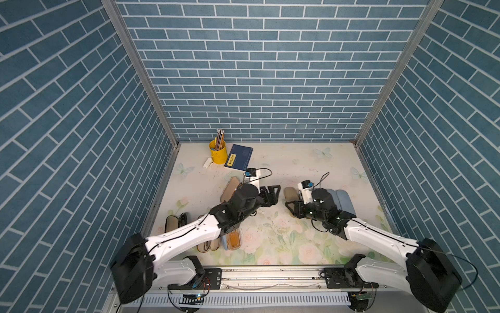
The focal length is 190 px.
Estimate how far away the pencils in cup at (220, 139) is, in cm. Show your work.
Edge pixels: (219, 150), (220, 128)
Physical span ≈ 12.5 cm
Span in pixels = √((220 - 219)² + (150 - 128)²) = 22 px
Distance from the camera = focal length × physical span / span in pixels = 190 × 12.5 / 22 = 108.0 cm
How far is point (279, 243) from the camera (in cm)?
84.4
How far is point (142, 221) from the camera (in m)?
0.937
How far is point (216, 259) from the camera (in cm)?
80.1
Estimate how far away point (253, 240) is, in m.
0.847
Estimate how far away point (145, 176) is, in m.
0.953
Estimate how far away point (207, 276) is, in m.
0.752
